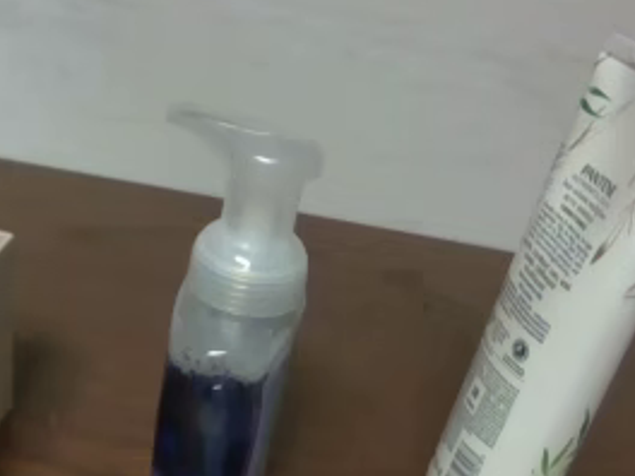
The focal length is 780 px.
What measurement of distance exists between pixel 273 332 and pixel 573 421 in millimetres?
116

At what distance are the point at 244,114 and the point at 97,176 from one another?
128 mm

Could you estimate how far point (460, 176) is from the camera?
603 mm

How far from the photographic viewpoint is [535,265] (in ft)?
0.946

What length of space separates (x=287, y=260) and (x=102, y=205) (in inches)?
13.14

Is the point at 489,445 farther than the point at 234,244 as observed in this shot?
Yes

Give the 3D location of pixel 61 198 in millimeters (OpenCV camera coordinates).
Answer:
(-189, -29, 562)

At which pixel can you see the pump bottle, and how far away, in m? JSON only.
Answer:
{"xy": [224, 376], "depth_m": 0.262}

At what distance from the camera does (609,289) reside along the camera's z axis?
0.872 ft

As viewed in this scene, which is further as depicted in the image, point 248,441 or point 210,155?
point 210,155

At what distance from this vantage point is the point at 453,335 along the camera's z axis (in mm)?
496

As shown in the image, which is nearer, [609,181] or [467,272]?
[609,181]

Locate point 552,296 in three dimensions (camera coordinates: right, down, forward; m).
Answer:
(0.080, 0.021, 0.279)

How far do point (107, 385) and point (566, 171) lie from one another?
23.3cm

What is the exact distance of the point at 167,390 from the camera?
274 millimetres

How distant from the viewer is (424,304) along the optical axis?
1.732ft

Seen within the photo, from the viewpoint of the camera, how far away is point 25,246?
485 millimetres

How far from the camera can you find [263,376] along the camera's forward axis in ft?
0.877
